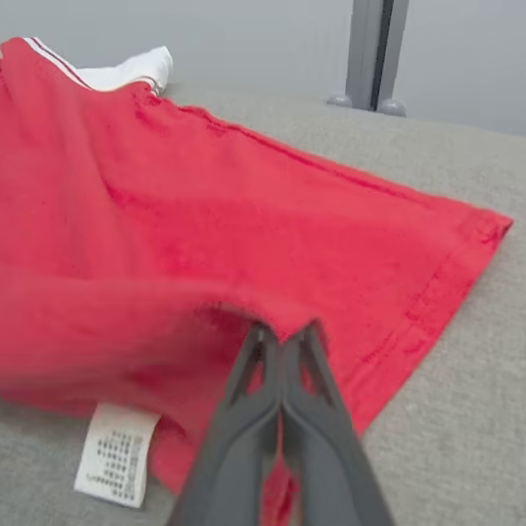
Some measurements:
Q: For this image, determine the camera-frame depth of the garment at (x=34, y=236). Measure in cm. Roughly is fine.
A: 24 centimetres
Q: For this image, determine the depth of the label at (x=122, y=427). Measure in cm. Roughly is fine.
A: 16 centimetres
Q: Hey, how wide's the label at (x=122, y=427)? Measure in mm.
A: 23 millimetres
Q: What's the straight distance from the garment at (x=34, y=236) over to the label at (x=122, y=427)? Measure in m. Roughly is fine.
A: 0.13 metres
